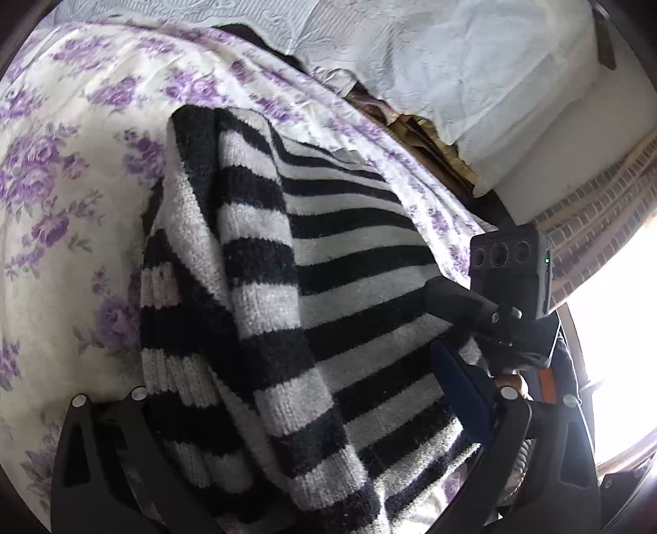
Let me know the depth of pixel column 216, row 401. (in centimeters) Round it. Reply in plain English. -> Relative to the camera, pixel column 216, row 401 sits at a depth of 6cm.
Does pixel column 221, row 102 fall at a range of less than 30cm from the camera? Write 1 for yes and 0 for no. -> 1
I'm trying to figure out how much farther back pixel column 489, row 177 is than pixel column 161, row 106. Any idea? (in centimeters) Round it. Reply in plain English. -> Measured from the camera, pixel column 489, row 177 sits behind pixel column 161, row 106 by 62cm.
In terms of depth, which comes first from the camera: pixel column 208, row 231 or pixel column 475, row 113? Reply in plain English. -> Comparing how far pixel column 208, row 231 and pixel column 475, row 113 are from the camera, the nearer is pixel column 208, row 231.
